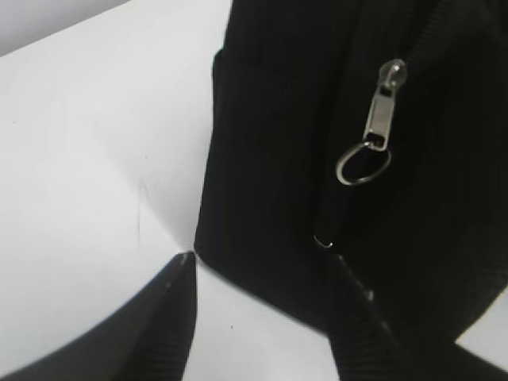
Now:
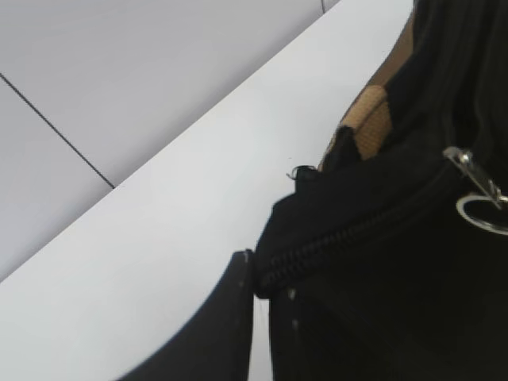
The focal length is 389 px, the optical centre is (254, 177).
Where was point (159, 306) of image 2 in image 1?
[54, 200]
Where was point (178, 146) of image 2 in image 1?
[101, 29]
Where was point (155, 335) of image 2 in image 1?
[44, 231]
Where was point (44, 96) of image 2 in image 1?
out of view
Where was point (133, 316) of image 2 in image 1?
[17, 207]
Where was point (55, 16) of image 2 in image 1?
out of view
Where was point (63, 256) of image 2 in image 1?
out of view
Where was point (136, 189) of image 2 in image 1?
[39, 67]
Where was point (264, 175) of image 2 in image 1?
[204, 79]
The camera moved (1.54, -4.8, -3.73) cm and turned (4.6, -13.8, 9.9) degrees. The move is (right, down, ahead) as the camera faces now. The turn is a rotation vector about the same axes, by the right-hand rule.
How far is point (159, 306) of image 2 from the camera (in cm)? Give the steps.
Match in image 1: (54, 200)
Lens distortion: small
With the camera's turn undone = (54, 200) rotated by (-4.6, 13.8, -9.9) degrees = (168, 252)
Disparity in y = 252 - 306 = -54 px
Pixels from centre = 252 - 177 = 75 px
Depth = (focal length * move down - pixels from centre * move ahead) / disparity = (389 * (-4.8) - 75 * (-3.73)) / (-54) = (-1867.2 - (-279.75)) / (-54) = -1587.45 / (-54) = 29.4 cm
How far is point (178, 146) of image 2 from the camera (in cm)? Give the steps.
Match in image 1: (101, 29)
Lens distortion: small
With the camera's turn undone = (101, 29) rotated by (-4.6, 13.8, -9.9) degrees = (185, 90)
Disparity in y = 90 - 146 = -56 px
Pixels from centre = 90 - 177 = -87 px
Depth = (focal length * move down - pixels from centre * move ahead) / disparity = (389 * (-4.8) - (-87) * (-3.73)) / (-56) = (-1867.2 - 324.51) / (-56) = -2191.71 / (-56) = 39.1 cm
